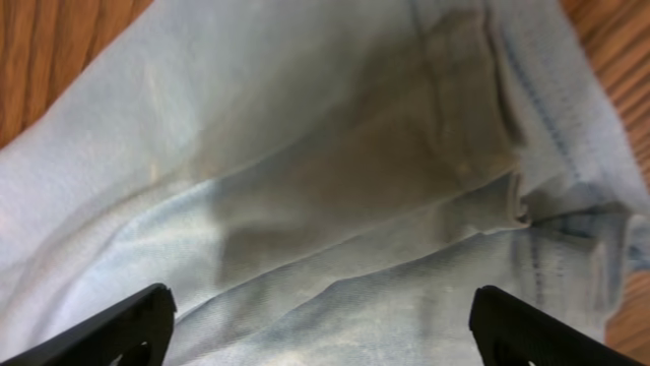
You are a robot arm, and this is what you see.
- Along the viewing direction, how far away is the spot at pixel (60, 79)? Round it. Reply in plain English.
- Roughly 12 cm.
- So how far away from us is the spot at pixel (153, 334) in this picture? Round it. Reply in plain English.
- That's 8 cm.
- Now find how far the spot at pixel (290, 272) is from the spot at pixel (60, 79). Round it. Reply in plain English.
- That's roughly 11 cm.
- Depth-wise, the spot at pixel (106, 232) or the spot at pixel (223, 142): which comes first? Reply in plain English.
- Going with the spot at pixel (223, 142).
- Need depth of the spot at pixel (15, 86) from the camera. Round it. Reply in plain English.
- The depth is 12 cm.
